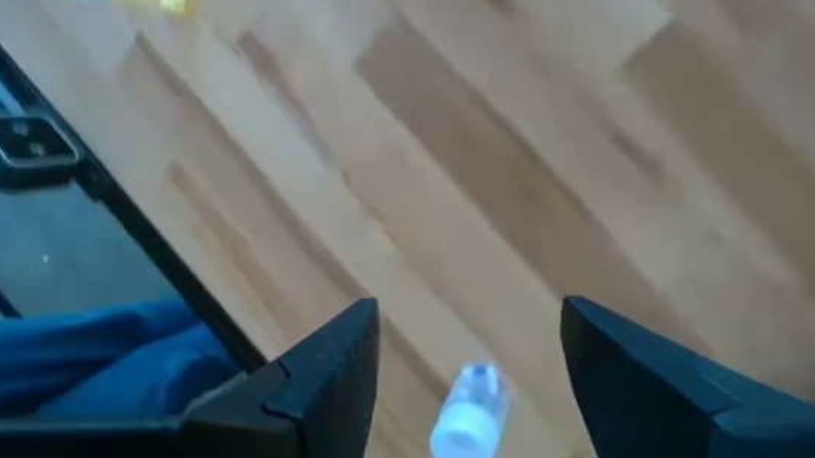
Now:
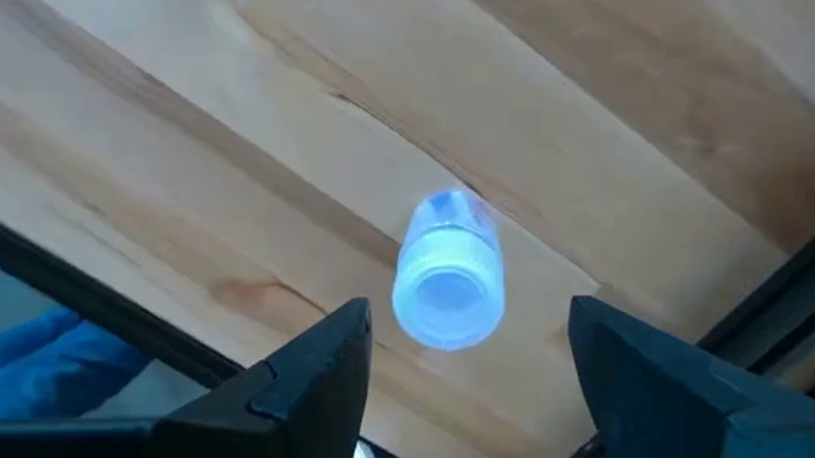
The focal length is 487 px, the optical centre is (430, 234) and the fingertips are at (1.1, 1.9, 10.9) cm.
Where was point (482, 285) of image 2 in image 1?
[485, 449]
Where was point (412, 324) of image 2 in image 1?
[440, 457]
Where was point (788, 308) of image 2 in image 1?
out of view
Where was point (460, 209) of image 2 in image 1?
[486, 382]
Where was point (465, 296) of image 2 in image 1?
[471, 450]
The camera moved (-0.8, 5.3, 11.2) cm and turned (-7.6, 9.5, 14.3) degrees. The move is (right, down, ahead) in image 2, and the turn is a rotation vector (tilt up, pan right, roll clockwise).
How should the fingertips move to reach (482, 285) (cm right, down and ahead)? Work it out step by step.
In image 1: (485, 449)
Lens distortion: small
Without the rotation = (485, 449) rotated by (7.6, -9.5, -14.3) degrees = (445, 365)
Disparity in y = 365 - 285 = 80 px
Pixels from centre = 365 - 234 = 131 px
Depth = (focal length * move down - pixels from centre * move ahead) / disparity = (487 * 5.3 - 131 * 11.2) / 80 = (2581.1 - 1467.2) / 80 = 1113.9 / 80 = 13.9 cm
Right of the camera = (x - centre x) * depth / focal length = (482 - 430) * 13.9 / 487 = 1.5 cm
Down from the camera = (y - centre y) * depth / focal length = (285 - 234) * 13.9 / 487 = 1.5 cm
From the fingertips = (right, down, depth) - fingertips = (1.5, 1.5, 13.9) - (1.1, 1.9, 10.9) = (0.4, -0.4, 3.0) cm
Between the fingers? no
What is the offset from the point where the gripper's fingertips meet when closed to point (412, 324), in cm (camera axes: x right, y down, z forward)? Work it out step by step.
In image 1: (440, 457)
Lens distortion: small
Without the rotation = (440, 457) rotated by (7.6, -9.5, -14.3) degrees = (406, 385)
Disparity in y = 385 - 324 = 61 px
Pixels from centre = 385 - 234 = 151 px
Depth = (focal length * move down - pixels from centre * move ahead) / disparity = (487 * 5.3 - 151 * 11.2) / 61 = (2581.1 - 1691.2) / 61 = 889.9 / 61 = 14.6 cm
Right of the camera = (x - centre x) * depth / focal length = (412 - 430) * 14.6 / 487 = -0.5 cm
Down from the camera = (y - centre y) * depth / focal length = (324 - 234) * 14.6 / 487 = 2.7 cm
From the fingertips = (right, down, depth) - fingertips = (-0.5, 2.7, 14.6) - (1.1, 1.9, 10.9) = (-1.6, 0.8, 3.7) cm
Between the fingers? no
